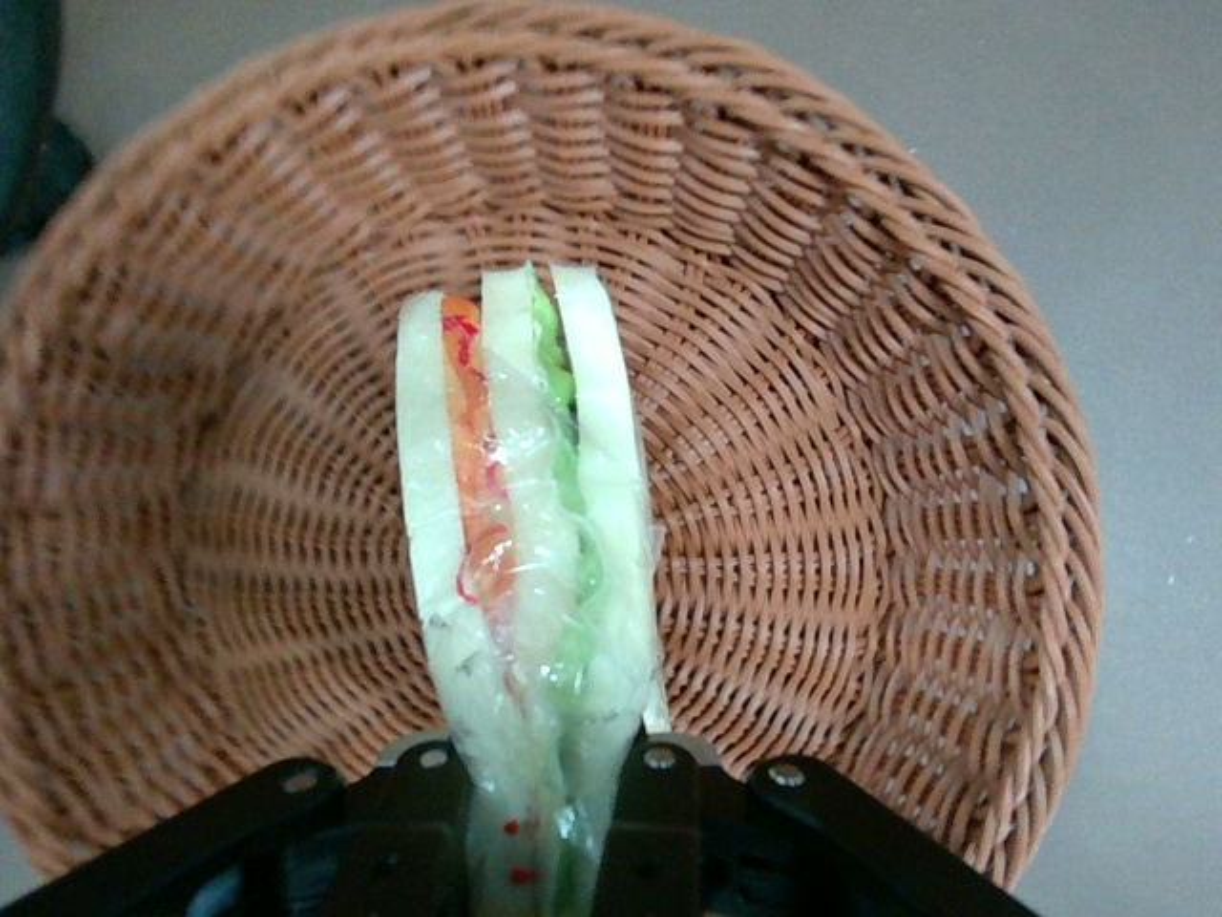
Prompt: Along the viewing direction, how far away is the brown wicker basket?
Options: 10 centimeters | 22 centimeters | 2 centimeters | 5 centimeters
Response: 22 centimeters

